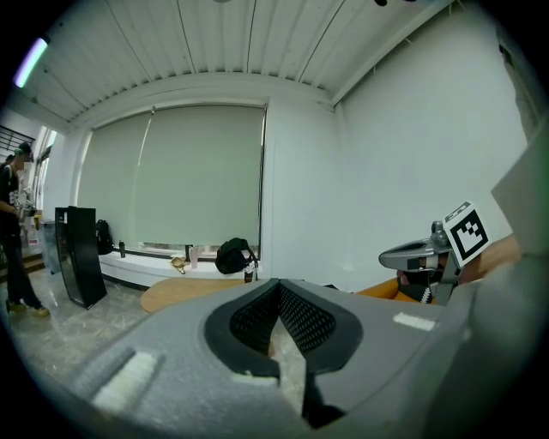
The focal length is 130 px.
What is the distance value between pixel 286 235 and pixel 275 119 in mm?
1391

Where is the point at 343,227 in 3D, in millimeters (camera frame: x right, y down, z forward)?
(866, 126, 1548)

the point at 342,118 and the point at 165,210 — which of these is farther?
the point at 342,118

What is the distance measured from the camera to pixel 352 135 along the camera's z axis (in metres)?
1.342

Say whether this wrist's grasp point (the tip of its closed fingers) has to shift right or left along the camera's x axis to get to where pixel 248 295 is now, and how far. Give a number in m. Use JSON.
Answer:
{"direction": "left", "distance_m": 0.027}

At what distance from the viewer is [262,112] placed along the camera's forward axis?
4.976 ft

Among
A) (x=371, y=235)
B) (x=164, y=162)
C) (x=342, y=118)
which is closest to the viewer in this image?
(x=371, y=235)

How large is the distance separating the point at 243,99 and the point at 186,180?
130.6 cm

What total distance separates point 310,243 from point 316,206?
1.448 ft

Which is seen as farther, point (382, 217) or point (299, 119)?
point (299, 119)

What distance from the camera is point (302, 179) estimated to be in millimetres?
1437

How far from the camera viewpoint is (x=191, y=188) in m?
1.375

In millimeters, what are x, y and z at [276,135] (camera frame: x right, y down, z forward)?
(10, -953, 1361)

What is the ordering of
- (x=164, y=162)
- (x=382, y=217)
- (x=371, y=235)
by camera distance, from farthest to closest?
(x=164, y=162) → (x=371, y=235) → (x=382, y=217)

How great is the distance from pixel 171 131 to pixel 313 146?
1891 millimetres

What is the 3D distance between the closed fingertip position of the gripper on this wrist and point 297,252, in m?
1.401

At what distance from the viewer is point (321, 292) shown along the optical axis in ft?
0.270

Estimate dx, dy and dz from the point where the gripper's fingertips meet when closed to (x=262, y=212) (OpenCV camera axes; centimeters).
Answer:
(-15.9, -11.5, 130.7)

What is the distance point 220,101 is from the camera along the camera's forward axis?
1.319m

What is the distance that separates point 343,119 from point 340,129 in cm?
15.7

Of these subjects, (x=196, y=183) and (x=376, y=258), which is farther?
(x=196, y=183)

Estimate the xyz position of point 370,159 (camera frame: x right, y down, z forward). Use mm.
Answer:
(1026, -641, 1159)

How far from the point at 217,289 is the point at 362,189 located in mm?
1703

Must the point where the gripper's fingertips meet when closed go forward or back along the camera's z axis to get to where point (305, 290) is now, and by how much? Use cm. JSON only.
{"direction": "back", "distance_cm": 2.2}

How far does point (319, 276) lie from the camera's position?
1523 mm

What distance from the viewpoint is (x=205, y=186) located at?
141.3 cm

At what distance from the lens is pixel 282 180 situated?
4.560ft
